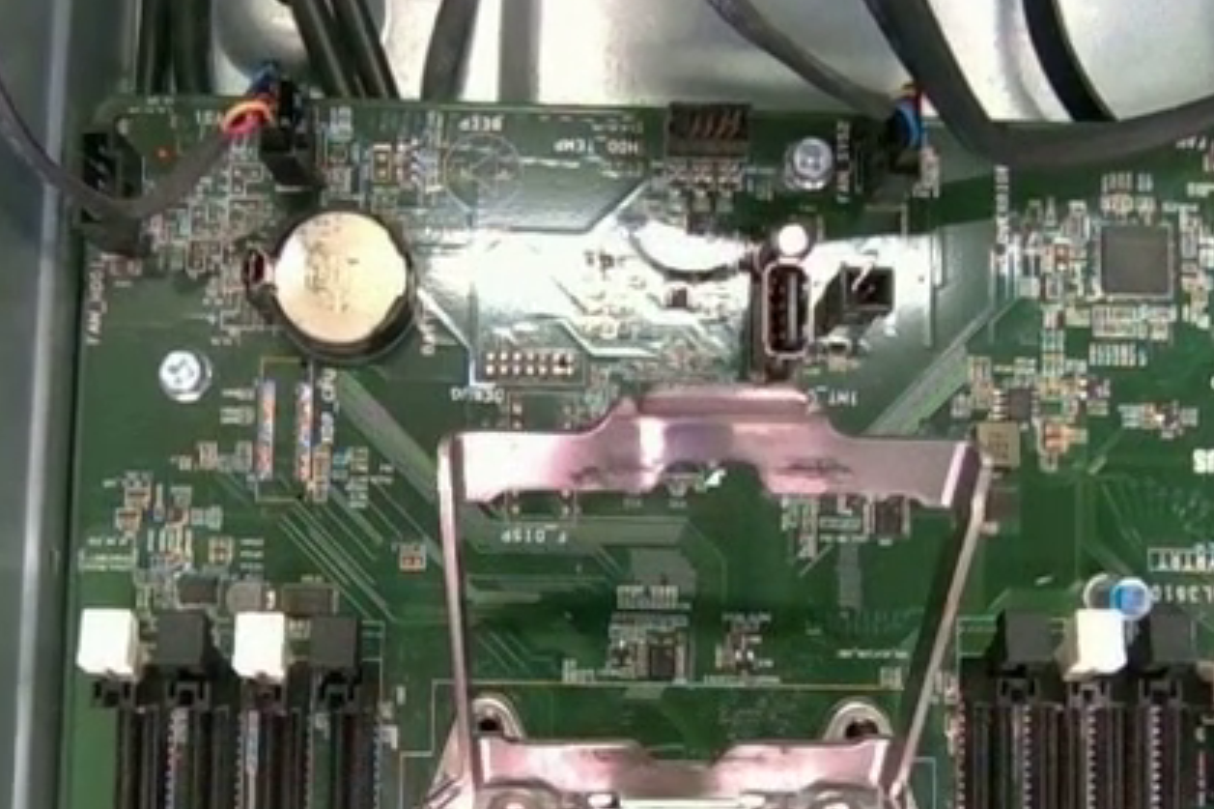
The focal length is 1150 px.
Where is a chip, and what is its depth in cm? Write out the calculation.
Position in the image: (1134, 247)
Opposite edges: (1135, 224), (1135, 297)
Apparent span = 297 − 224 = 73 px
Actual span ≈ 1.2 cm
Depth = focal length × actual span / apparent span = 1150 × 1.2 / 73 = 18.9 cm
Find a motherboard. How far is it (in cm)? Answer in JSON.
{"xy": [1169, 610], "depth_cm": 16.1}
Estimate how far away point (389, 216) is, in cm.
17.6
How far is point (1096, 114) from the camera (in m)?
0.186
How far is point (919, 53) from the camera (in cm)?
14.4
